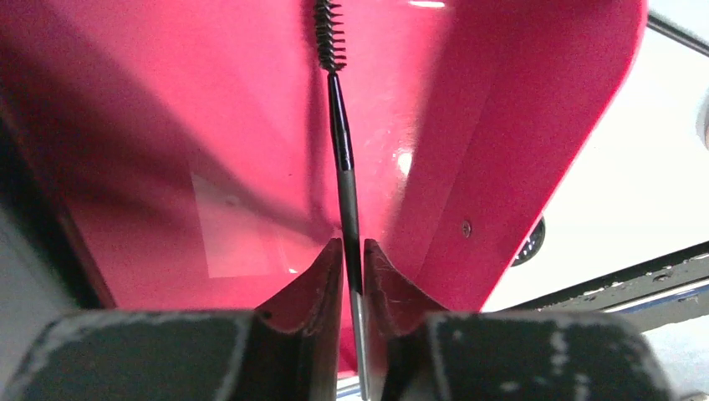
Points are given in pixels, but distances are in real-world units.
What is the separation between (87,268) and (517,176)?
0.134 metres

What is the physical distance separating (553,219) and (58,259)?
1.108 feet

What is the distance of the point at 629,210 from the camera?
1.016 ft

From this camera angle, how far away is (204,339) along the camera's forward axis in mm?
32

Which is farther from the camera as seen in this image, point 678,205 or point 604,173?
point 678,205

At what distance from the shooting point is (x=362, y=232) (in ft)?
0.571

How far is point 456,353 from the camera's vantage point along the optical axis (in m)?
0.031

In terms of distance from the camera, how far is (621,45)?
0.094m

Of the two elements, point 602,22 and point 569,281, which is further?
point 569,281

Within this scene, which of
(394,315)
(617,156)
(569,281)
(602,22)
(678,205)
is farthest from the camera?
(569,281)

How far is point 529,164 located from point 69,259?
0.135 m

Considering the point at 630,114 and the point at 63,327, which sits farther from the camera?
the point at 630,114

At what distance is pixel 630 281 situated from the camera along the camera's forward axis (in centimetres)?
37.6

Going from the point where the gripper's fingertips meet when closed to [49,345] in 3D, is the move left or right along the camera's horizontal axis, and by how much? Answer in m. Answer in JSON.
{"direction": "left", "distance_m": 0.026}

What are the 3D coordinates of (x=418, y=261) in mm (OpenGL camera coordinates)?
(34, -33, -198)

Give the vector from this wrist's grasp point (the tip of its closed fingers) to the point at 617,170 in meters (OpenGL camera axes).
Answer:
(0.208, 0.042, -0.133)

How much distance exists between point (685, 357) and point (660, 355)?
3.8cm

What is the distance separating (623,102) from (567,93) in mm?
182

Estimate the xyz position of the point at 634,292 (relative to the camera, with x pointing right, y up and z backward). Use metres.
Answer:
(0.303, -0.099, -0.388)

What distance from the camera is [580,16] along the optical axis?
0.103 m

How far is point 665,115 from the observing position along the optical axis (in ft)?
0.824

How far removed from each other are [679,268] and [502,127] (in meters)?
0.368

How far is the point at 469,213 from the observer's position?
0.529ft

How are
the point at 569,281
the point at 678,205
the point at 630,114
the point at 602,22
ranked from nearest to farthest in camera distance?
1. the point at 602,22
2. the point at 630,114
3. the point at 678,205
4. the point at 569,281

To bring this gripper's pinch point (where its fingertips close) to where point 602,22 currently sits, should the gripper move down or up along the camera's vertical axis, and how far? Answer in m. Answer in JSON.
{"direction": "up", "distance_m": 0.067}

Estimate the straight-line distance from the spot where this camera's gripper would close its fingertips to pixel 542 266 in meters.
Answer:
0.285

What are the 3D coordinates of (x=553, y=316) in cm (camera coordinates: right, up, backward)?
(1.9, -1.1, -3.3)
